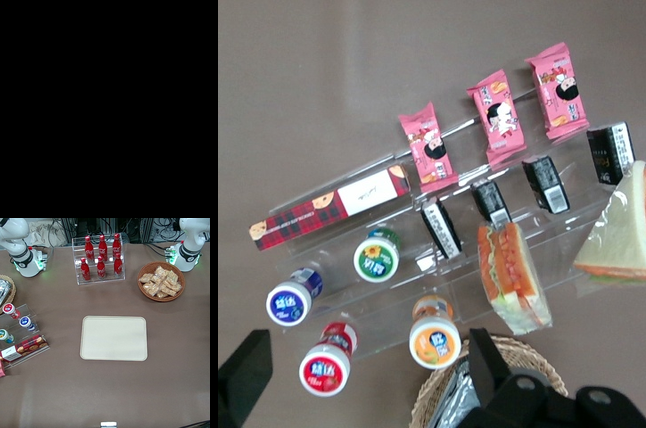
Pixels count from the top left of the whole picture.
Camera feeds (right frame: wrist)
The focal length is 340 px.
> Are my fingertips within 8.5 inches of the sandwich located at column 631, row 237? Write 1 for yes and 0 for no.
0
